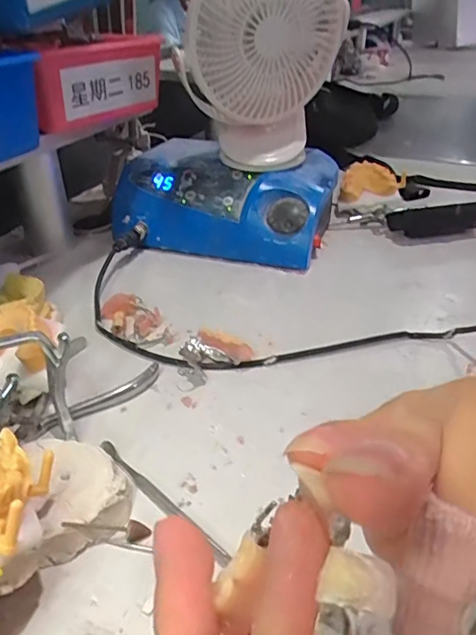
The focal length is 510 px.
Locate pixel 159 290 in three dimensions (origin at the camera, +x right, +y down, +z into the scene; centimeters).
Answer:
(-7.5, -2.6, 48.6)

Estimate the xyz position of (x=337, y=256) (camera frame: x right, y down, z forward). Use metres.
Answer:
(0.109, -0.067, 0.556)

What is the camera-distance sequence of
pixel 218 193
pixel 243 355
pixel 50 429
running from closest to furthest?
pixel 50 429
pixel 243 355
pixel 218 193

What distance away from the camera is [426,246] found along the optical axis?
57.6 cm

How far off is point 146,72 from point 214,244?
18.0 cm

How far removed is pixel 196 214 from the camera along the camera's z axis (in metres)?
0.539

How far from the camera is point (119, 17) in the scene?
1.874 feet

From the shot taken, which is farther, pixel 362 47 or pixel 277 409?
pixel 362 47

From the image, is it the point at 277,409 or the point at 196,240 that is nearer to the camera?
the point at 277,409

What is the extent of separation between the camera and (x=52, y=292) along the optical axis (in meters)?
0.518

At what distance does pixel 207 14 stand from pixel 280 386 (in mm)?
345

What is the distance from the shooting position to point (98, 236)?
1.964 feet

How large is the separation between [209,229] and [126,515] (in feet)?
1.095

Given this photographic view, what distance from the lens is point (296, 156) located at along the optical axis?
1.782ft

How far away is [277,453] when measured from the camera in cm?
31.1

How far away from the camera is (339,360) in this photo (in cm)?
38.7

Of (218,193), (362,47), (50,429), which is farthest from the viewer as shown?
(362,47)

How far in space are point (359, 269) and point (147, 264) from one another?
0.727ft

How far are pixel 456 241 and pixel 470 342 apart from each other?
21.6cm

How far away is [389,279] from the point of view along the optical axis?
1.660ft

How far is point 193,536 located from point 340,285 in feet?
1.302

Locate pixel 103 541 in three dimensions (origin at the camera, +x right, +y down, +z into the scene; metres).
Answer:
(-0.069, 0.116, 0.263)

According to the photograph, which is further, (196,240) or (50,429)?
(196,240)
